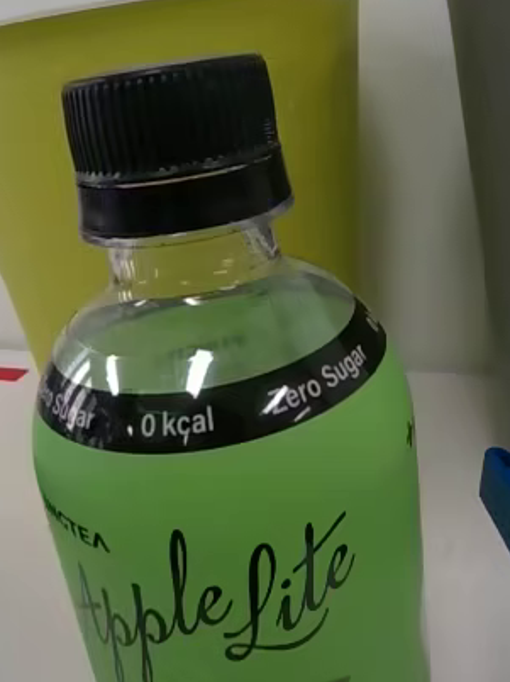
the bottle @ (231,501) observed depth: 84 mm
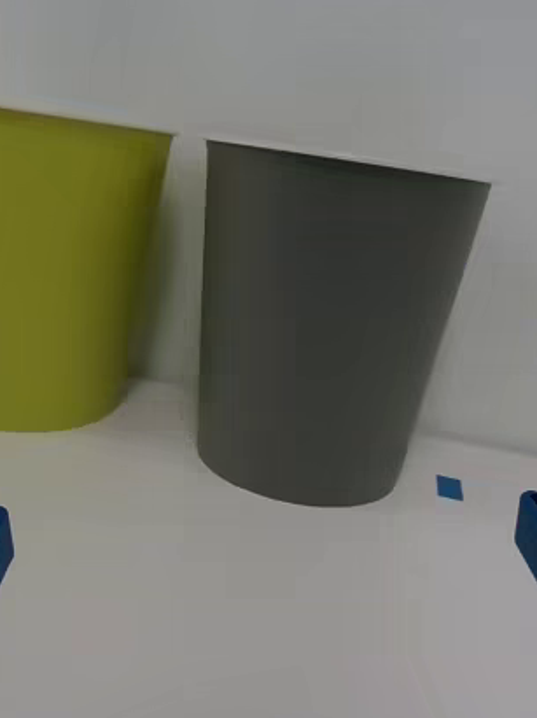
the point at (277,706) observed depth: 300 mm
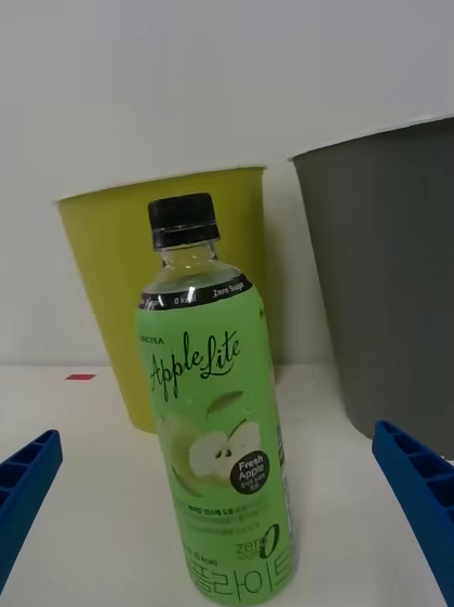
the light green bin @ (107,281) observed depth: 356 mm
